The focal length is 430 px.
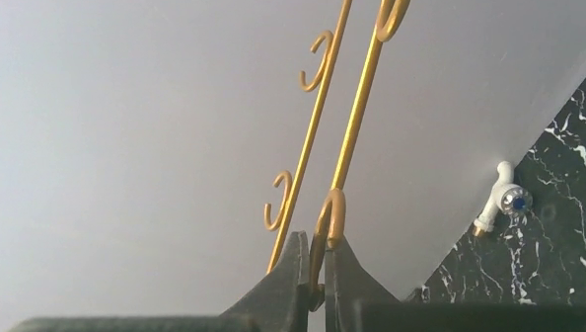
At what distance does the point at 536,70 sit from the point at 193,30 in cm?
40.3

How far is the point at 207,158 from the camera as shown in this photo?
0.60 metres

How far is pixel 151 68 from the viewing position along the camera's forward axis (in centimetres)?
53.1

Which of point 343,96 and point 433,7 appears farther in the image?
point 343,96

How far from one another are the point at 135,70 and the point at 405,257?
48.1cm

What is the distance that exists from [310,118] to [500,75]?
23.7 cm

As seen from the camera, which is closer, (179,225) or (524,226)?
(524,226)

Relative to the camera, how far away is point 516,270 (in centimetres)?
50.1

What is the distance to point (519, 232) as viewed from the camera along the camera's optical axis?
1.690 ft

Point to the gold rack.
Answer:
[362,96]

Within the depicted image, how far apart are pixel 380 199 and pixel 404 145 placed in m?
0.10

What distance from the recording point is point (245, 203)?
642mm

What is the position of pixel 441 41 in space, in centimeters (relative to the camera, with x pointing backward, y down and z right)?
(-48.3, -14.2, 17.0)

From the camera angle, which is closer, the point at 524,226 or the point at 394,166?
the point at 524,226

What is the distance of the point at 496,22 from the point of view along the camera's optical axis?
0.47 m

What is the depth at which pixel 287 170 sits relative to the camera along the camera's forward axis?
602 millimetres

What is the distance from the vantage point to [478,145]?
557mm

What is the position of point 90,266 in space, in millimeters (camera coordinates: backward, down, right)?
(-747, 172, -344)
